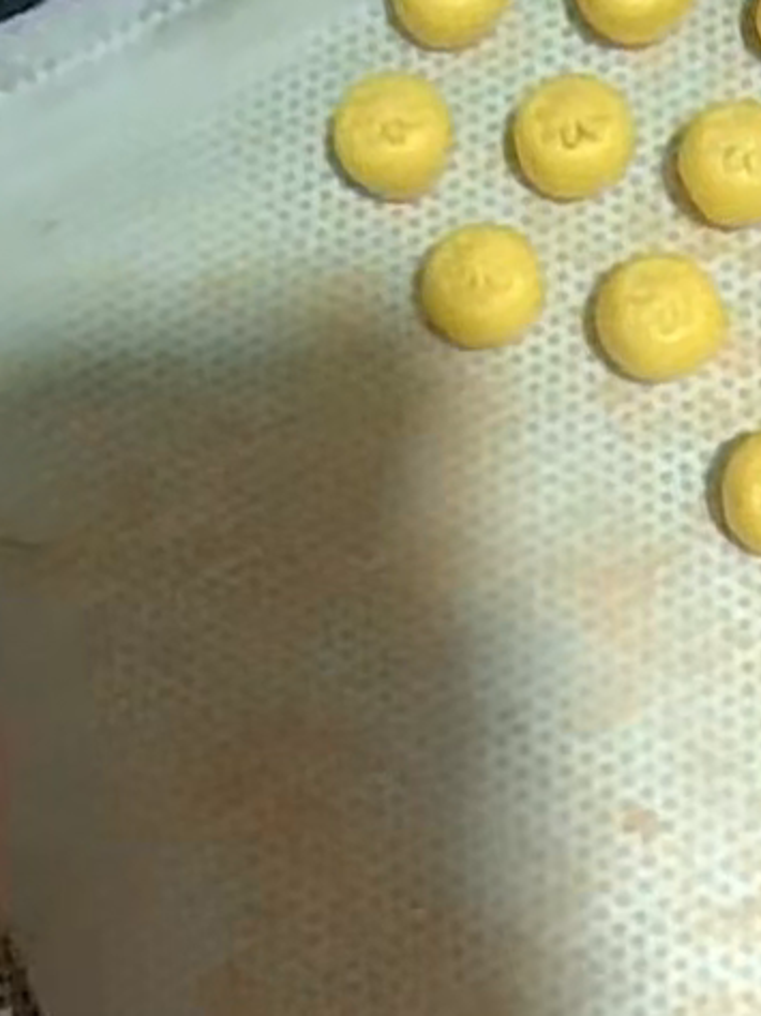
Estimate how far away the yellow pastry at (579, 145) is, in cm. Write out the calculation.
Edge pixels: (570, 73), (569, 202)
Actual size ≈ 3.1 cm
Apparent size = sqrt((570 - 569)^2 + (202 - 73)^2) = 129 px
Focal length ≈ 1470 px
Distance from the camera = focal length * actual size / apparent size = 1470 * 3.1 / 129 = 35.3 cm
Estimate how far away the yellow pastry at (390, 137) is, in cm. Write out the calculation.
Edge pixels: (390, 71), (390, 202)
Actual size ≈ 3.1 cm
Apparent size = 202 - 71 = 131 px
Distance from the camera = focal length * actual size / apparent size = 1470 * 3.1 / 131 = 34.8 cm
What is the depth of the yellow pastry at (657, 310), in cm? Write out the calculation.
Edge pixels: (588, 319), (727, 319)
Actual size ≈ 3.2 cm
Apparent size = 727 - 588 = 139 px
Distance from the camera = focal length * actual size / apparent size = 1470 * 3.2 / 139 = 33.8 cm
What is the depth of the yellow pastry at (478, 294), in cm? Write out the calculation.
Edge pixels: (414, 287), (544, 287)
Actual size ≈ 3.0 cm
Apparent size = 544 - 414 = 130 px
Distance from the camera = focal length * actual size / apparent size = 1470 * 3.0 / 130 = 33.9 cm
